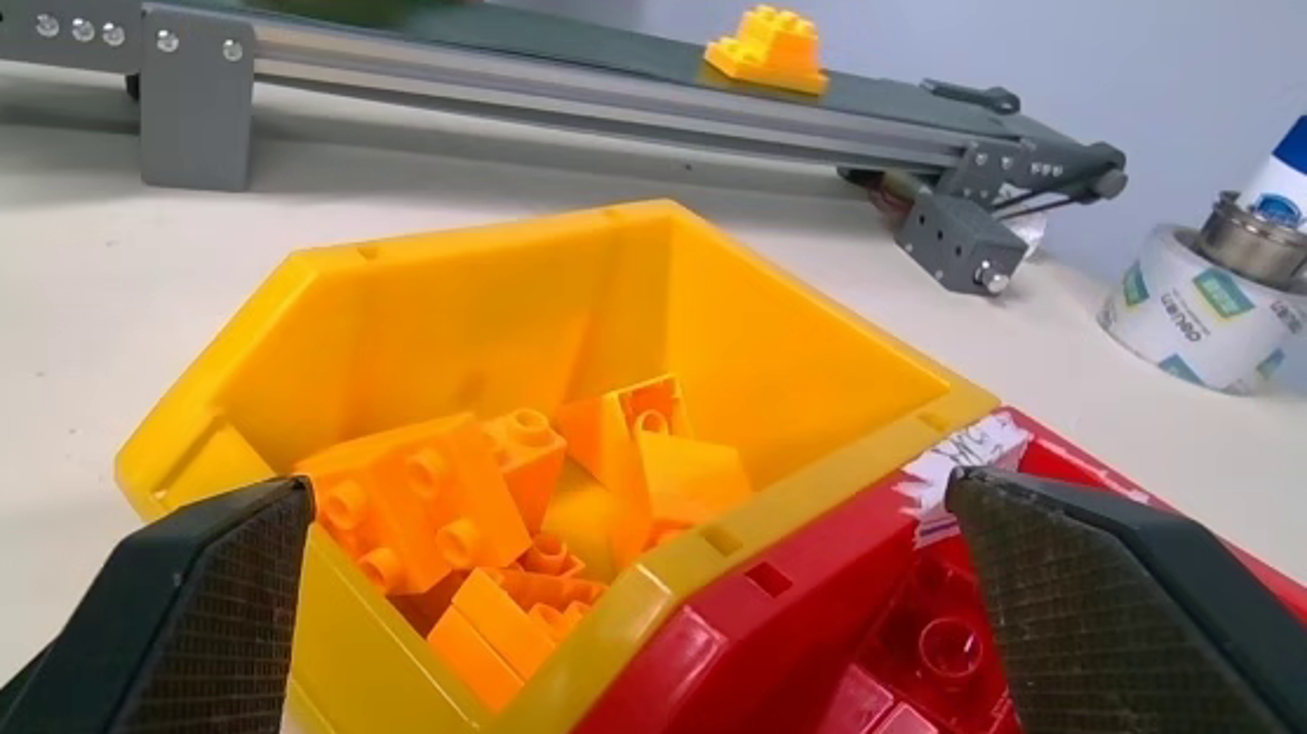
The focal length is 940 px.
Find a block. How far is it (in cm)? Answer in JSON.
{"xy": [772, 52], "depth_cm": 51.4}
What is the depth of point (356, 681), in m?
0.162
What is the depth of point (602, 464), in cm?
26.8
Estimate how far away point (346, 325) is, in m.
0.214
